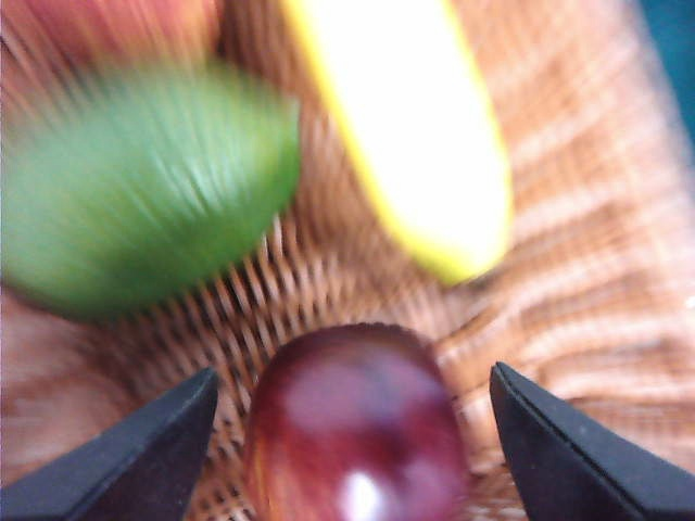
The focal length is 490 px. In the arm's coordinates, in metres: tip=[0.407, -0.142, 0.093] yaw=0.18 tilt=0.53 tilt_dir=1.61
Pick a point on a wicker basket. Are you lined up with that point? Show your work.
Wicker basket: at (588, 304)
Spot straight below the gripper: (354, 375)
Error right in the picture ≈ 0.074 m
Error up in the picture ≈ 0.021 m
Picture right, in the arm's axes = (cos(yaw), sin(yaw)) = (cos(0.18), sin(0.18)) = (0.984, 0.179)
Picture up, in the arm's axes = (-sin(yaw), cos(yaw)) = (-0.179, 0.984)
Move = error right × picture right + error up × picture up = 0.074 × (0.984, 0.179) + 0.021 × (-0.179, 0.984) = (0.069, 0.034) m
New position = tip + move = (0.407, -0.142) + (0.069, 0.034) = (0.476, -0.108) m
Length of the move = √(0.069² + 0.034²) = 0.077 m
Lined up (within 0.02 m)? 0.077 ≥ 0.02, so no
